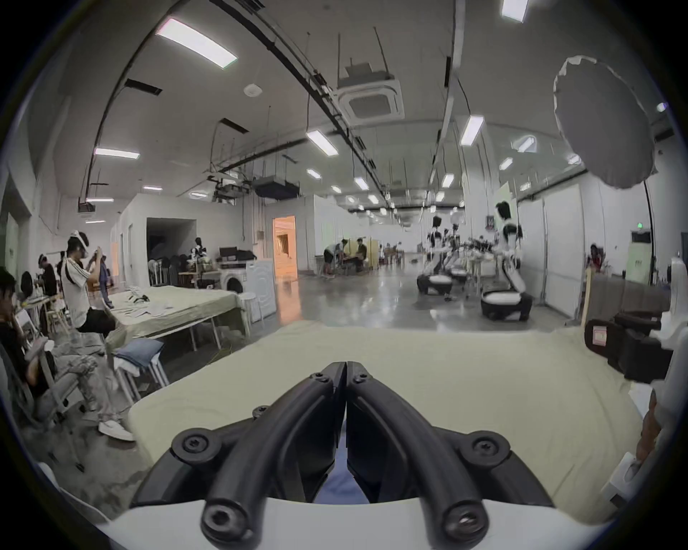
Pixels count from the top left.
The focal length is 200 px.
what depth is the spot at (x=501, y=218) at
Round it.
It's about 216 cm away.
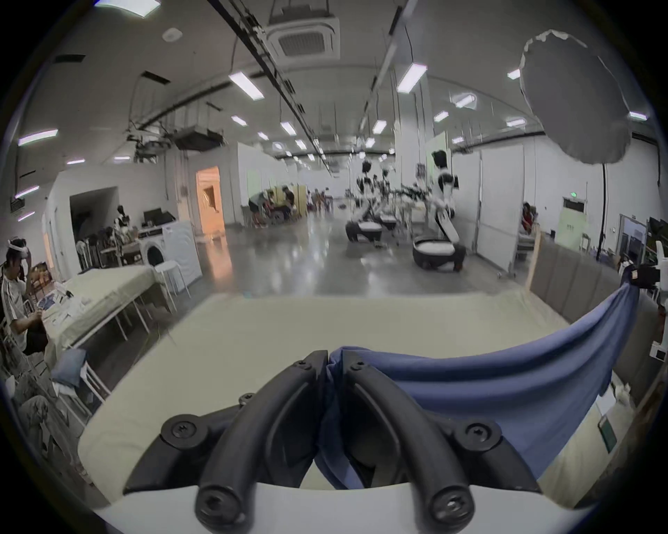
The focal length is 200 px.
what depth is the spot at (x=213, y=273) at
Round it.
It's about 270 cm away.
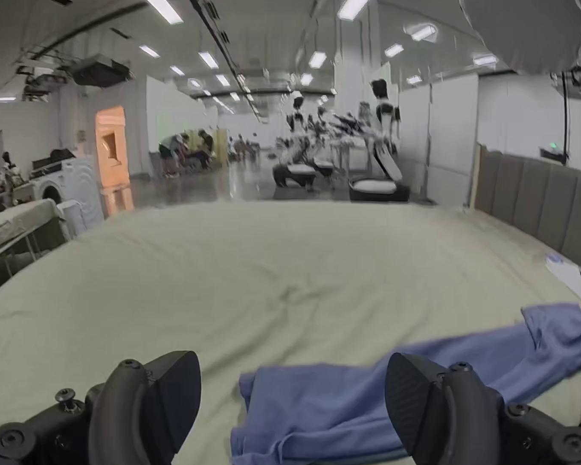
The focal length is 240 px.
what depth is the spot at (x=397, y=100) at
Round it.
It's about 386 cm away.
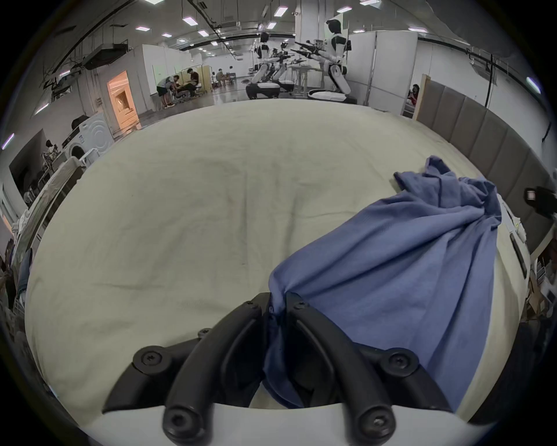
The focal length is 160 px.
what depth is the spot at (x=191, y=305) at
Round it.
It's about 11 cm away.
